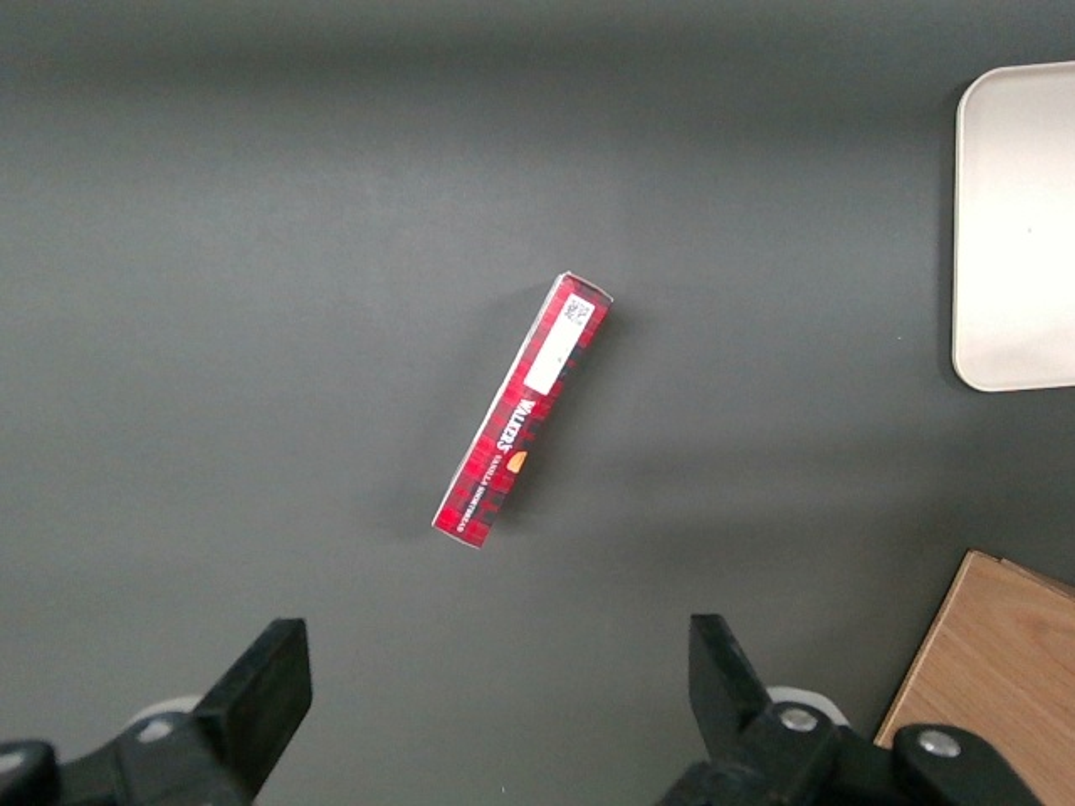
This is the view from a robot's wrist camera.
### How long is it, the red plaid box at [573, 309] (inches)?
8.4

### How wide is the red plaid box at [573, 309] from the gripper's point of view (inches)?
1.6

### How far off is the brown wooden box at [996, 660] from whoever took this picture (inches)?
20.4

